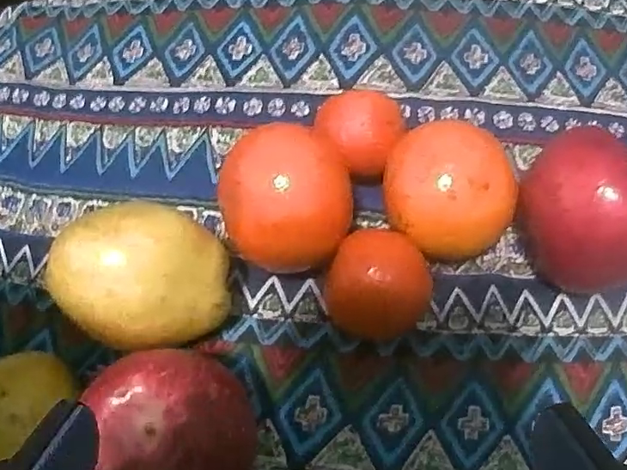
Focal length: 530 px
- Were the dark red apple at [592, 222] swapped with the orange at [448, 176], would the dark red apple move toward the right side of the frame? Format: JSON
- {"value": "no"}
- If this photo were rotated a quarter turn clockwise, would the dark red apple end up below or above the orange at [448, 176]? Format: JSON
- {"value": "below"}
